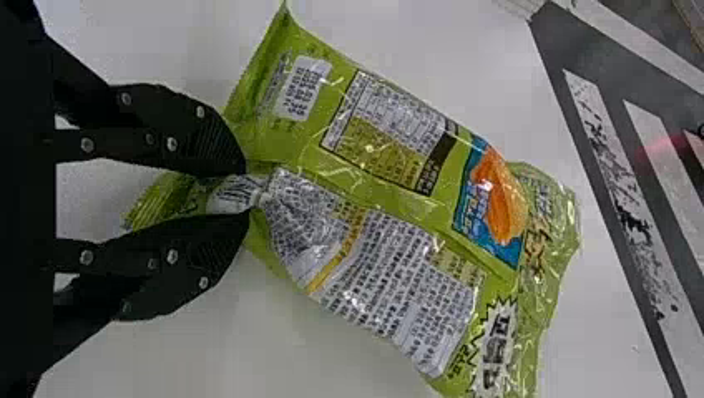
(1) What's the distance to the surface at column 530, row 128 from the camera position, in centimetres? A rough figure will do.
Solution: 40 cm.
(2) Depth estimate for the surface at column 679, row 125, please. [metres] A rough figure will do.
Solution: 3.18 m.
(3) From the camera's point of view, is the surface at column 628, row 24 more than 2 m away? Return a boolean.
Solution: True
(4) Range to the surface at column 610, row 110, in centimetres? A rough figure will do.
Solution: 255 cm.
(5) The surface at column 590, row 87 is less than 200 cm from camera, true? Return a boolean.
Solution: False
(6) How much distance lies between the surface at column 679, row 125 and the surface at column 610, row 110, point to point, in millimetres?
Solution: 1236 mm.
